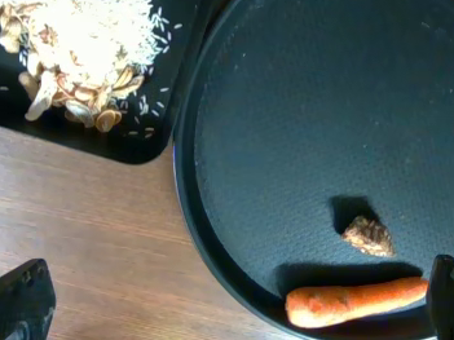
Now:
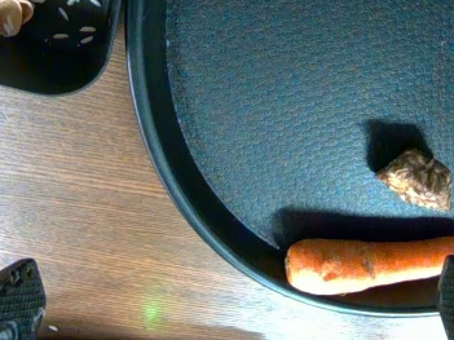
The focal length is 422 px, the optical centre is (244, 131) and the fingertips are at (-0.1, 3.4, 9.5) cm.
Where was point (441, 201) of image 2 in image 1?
[385, 248]
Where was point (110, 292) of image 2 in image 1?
[139, 323]
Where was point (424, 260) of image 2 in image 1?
[386, 294]
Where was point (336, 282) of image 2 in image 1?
[322, 315]
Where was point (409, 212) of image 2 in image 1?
[370, 261]
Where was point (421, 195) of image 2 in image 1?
[369, 246]
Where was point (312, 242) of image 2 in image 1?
[302, 288]
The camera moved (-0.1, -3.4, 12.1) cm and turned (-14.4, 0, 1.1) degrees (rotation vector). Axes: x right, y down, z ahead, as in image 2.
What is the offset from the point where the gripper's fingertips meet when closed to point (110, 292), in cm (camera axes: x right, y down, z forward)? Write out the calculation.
Same point in image 1: (139, 323)
Lens distortion: small
Without the rotation = (139, 323) rotated by (14.4, 0, -1.1) degrees = (149, 208)
Disparity in y = 208 - 292 = -84 px
Pixels from centre = 208 - 131 = 77 px
Depth = (focal length * move down - pixels from centre * move ahead) / disparity = (422 * (-3.4) - 77 * 12.1) / (-84) = (-1434.8 - 931.7) / (-84) = -2366.5 / (-84) = 28.2 cm
Right of the camera = (x - centre x) * depth / focal length = (110 - 244) * 28.2 / 422 = -9.0 cm
Down from the camera = (y - centre y) * depth / focal length = (292 - 131) * 28.2 / 422 = 10.8 cm
From the fingertips = (right, down, depth) - fingertips = (-9.0, 10.8, 28.2) - (-0.1, 3.4, 9.5) = (-8.9, 7.4, 18.7) cm
Is that point where the fingertips would close? no
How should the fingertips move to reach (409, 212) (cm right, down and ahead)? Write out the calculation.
Same point in image 1: (370, 261)
Lens distortion: small
Without the rotation = (370, 261) rotated by (14.4, 0, -1.1) degrees = (366, 149)
Disparity in y = 149 - 212 = -63 px
Pixels from centre = 149 - 131 = 18 px
Depth = (focal length * move down - pixels from centre * move ahead) / disparity = (422 * (-3.4) - 18 * 12.1) / (-63) = (-1434.8 - 217.8) / (-63) = -1652.6 / (-63) = 26.2 cm
Right of the camera = (x - centre x) * depth / focal length = (409 - 244) * 26.2 / 422 = 10.2 cm
Down from the camera = (y - centre y) * depth / focal length = (212 - 131) * 26.2 / 422 = 5.0 cm
From the fingertips = (right, down, depth) - fingertips = (10.2, 5.0, 26.2) - (-0.1, 3.4, 9.5) = (10.3, 1.6, 16.7) cm
Is that point where the fingertips would close? no
